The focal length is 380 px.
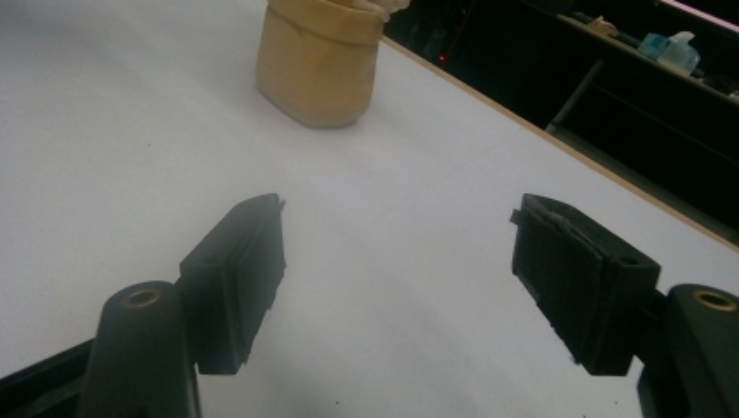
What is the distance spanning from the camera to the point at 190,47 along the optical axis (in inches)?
11.25

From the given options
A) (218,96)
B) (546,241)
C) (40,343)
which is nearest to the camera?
(546,241)

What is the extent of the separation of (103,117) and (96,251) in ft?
0.304

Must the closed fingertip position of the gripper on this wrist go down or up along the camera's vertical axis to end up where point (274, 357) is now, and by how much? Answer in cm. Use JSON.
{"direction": "down", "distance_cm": 4.3}

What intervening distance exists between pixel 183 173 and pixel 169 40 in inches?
6.35

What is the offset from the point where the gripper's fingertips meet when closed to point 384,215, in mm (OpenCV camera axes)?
(0, -5, 100)

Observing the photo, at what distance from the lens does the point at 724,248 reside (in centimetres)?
34.2

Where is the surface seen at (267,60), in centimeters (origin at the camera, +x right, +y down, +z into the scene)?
(-6.6, -9.9, 24.8)

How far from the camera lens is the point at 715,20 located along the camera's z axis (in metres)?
1.233

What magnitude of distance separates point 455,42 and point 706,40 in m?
0.916

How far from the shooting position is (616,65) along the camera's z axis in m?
0.941

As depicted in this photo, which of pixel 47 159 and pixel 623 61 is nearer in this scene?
pixel 47 159

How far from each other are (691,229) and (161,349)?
0.446m

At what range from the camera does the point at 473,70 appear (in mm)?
1688

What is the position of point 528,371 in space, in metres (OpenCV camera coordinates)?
(0.070, 0.070, 0.163)

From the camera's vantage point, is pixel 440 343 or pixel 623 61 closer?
pixel 440 343

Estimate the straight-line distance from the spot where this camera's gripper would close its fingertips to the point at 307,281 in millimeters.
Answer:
63

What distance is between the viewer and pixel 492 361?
6.32 inches

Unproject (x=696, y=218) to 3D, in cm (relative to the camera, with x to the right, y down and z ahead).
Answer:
(117.8, 3.0, 134.6)

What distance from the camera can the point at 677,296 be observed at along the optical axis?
0.063 m

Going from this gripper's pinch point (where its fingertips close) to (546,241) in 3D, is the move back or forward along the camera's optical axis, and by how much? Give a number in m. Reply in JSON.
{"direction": "back", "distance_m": 0.024}

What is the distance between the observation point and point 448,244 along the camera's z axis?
0.695ft

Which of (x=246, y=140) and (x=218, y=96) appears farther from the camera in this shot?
(x=218, y=96)

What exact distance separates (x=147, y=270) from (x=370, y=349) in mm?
88

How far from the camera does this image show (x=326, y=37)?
222mm

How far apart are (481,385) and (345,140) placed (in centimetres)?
17.3

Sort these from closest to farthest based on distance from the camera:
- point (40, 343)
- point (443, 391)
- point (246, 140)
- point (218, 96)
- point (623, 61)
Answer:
1. point (40, 343)
2. point (443, 391)
3. point (246, 140)
4. point (218, 96)
5. point (623, 61)
